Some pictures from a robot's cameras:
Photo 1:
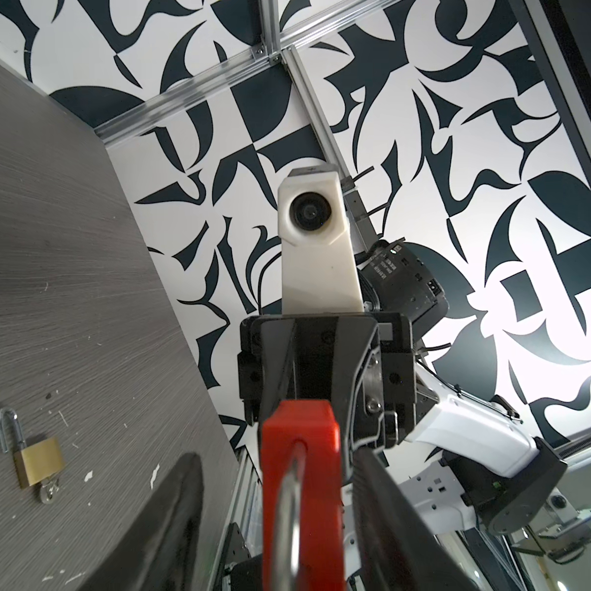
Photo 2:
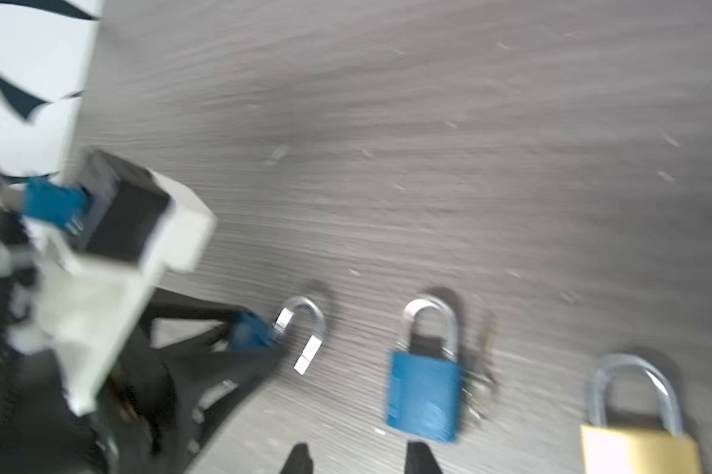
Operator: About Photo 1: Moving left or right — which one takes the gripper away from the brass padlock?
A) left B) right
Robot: B
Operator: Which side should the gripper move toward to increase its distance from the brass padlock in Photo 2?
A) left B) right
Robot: A
